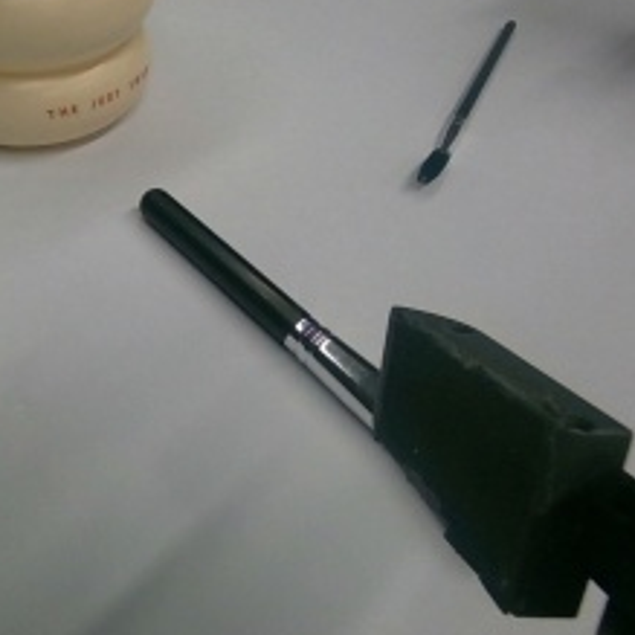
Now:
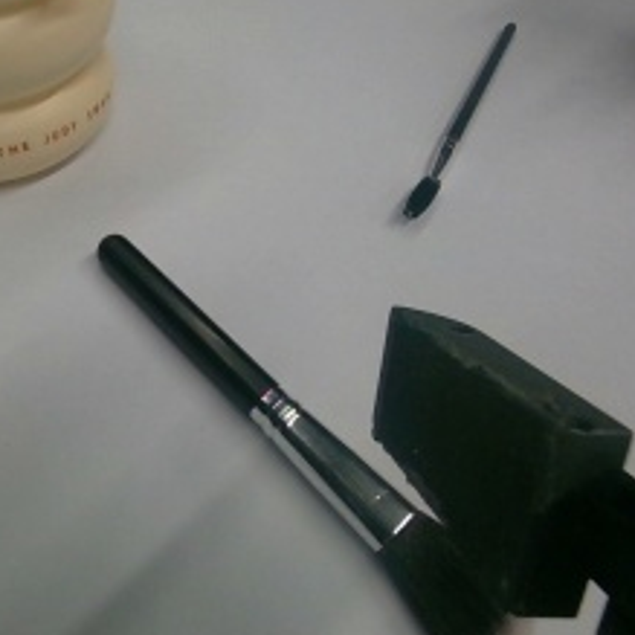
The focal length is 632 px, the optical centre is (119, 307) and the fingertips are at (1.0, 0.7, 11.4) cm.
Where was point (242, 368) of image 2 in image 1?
[276, 300]
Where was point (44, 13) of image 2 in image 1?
out of view
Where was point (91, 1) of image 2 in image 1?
out of view
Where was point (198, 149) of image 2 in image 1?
[229, 121]
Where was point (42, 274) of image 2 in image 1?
[84, 230]
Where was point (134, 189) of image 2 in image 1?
[172, 155]
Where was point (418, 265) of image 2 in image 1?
[432, 226]
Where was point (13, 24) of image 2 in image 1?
out of view
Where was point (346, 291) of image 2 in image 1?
[367, 245]
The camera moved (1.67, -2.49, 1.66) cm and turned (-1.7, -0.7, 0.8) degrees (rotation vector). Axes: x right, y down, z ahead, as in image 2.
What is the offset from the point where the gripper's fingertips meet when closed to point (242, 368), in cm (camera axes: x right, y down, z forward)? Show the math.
Same point in image 1: (276, 300)
Lens distortion: small
Without the rotation = (276, 300) rotated by (1.7, 0.7, -0.8) degrees = (284, 279)
Disparity in y = 279 - 368 = -89 px
Pixels from centre = 279 - 307 = -28 px
Depth = (focal length * move down - pixels from centre * move ahead) / disparity = (632 * (-2.49) - (-28) * 1.66) / (-89) = (-1573.68 - (-46.48)) / (-89) = -1527.2 / (-89) = 17.2 cm
Right of the camera = (x - centre x) * depth / focal length = (242 - 119) * 17.2 / 632 = 3.3 cm
Down from the camera = (y - centre y) * depth / focal length = (368 - 307) * 17.2 / 632 = 1.7 cm
Offset = (right, down, depth) - fingertips = (3.3, 1.7, 17.2) - (1.0, 0.7, 11.4) = (2.3, 1.0, 5.8) cm
Between the fingers? no
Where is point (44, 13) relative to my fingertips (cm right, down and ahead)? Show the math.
Same point in image 1: out of view, so can't triangulate
Depth: about 19.0 cm
Right of the camera = (x - centre x) * depth / focal length = (44 - 119) * 19.0 / 632 = -2.3 cm
Down from the camera = (y - centre y) * depth / focal length = (13 - 307) * 19.0 / 632 = -8.8 cm
Offset = (right, down, depth) - fingertips = (-2.3, -8.8, 19.0) - (1.0, 0.7, 11.4) = (-3.3, -9.5, 7.6) cm
Between the fingers? no
